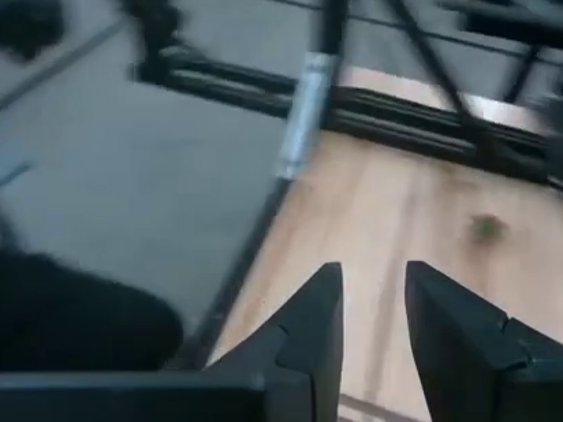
From this vantage point, how far off is point 213,74?
Answer: 61.7 cm
Which one is less deep in the scene, point 58,183 or point 26,348?
Answer: point 26,348
Could you work out the distance between point 26,348 and point 418,157?
Answer: 54.9 cm
point 418,157 or point 15,74 nearer to camera
Answer: point 418,157
Are the camera and point 504,157 separated by more than 100 cm? Answer yes or no.
Answer: no
From the viewpoint of this shot, is point 171,38 under 90 cm away? Answer yes or no.
Answer: yes
What's the length of the vector from point 15,74 to point 171,38?
Answer: 183.4 cm
Estimate how far point 504,157 lies from point 58,183 in the physical scene.
Answer: 152.5 cm
